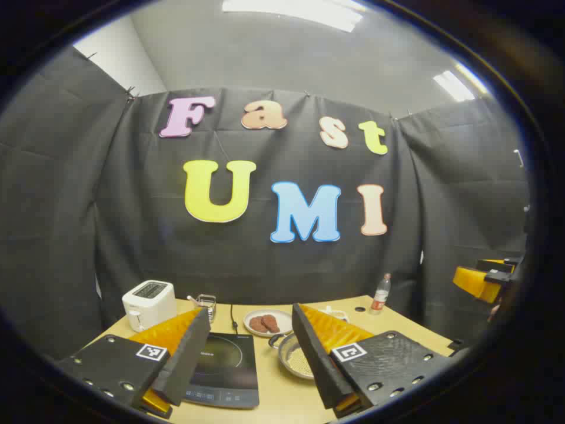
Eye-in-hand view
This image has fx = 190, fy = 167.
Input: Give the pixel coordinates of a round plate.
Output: (x=268, y=322)
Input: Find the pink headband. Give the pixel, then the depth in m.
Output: Pink headband not visible.
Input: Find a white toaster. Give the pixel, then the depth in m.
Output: (x=149, y=303), 0.409 metres
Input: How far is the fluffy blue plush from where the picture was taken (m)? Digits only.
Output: No fluffy blue plush in this image.
